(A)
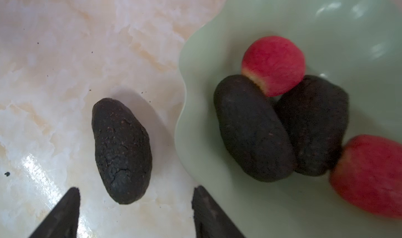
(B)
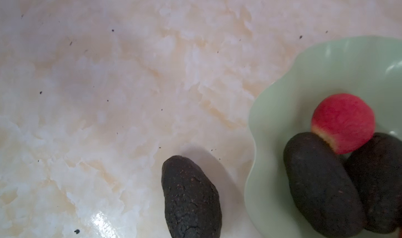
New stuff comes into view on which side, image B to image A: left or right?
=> right
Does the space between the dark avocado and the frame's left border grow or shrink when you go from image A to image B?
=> grow
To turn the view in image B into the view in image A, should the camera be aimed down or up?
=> down
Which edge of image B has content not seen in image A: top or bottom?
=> top
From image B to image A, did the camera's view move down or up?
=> down
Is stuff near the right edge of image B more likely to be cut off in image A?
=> no
